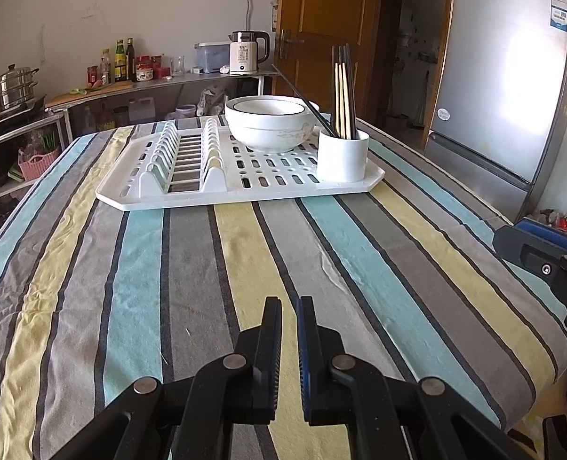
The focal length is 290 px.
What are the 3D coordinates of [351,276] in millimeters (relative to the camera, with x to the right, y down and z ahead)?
(60, 41, 252)

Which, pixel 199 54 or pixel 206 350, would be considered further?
pixel 199 54

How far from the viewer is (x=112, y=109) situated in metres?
1.325

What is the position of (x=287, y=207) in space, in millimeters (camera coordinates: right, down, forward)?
(4, -26, 337)

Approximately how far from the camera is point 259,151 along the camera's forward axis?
0.460 metres

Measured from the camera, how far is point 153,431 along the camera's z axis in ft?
0.176

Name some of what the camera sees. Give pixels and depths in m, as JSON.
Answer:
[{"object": "striped cloth", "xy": [211, 277], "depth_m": 0.240}]

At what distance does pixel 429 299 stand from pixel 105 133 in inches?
27.96

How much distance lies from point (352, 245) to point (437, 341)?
130mm

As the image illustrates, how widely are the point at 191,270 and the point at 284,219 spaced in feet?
0.391

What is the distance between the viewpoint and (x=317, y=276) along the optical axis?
0.248 meters

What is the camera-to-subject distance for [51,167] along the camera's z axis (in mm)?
426

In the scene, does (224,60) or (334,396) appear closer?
(334,396)

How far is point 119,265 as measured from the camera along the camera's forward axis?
241 mm

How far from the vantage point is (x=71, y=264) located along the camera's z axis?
23.3 centimetres

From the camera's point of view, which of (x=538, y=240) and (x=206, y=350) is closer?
(x=538, y=240)

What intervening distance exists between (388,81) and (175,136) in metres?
3.362

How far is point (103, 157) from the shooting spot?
45.1cm
